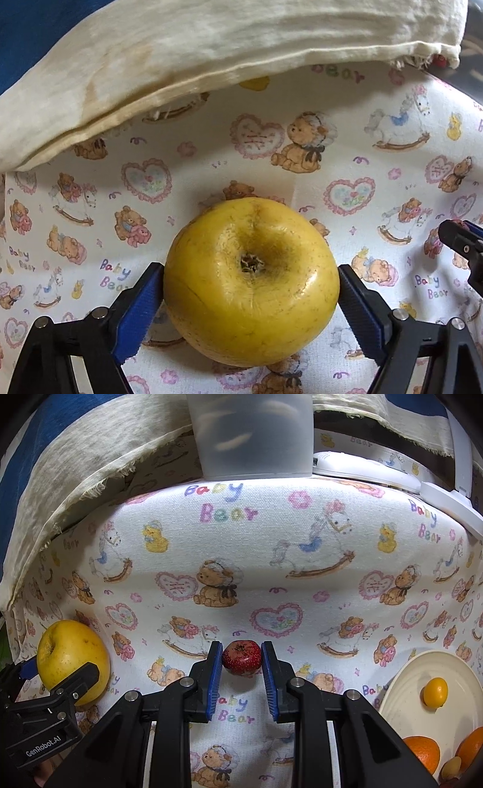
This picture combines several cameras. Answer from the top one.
the printed cloth at pixel (399, 183) z-depth - 0.129 meters
range to the yellow apple at pixel (250, 281) - 0.085 meters
spatial distance the printed cloth at pixel (399, 183) to the yellow apple at pixel (250, 281) - 0.119 meters
point (295, 184) z-depth - 0.136 meters
lens-to-point (405, 272) distance - 0.152 meters
distance from camera to point (121, 186) - 0.140 meters
distance camera to point (234, 342) - 0.075 meters
